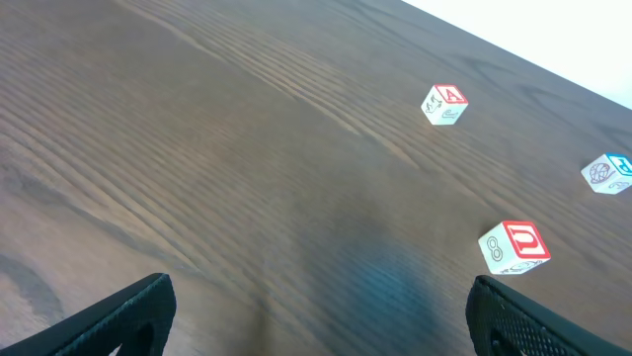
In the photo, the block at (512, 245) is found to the right of the gripper.
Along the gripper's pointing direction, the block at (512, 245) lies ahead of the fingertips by twelve centimetres.
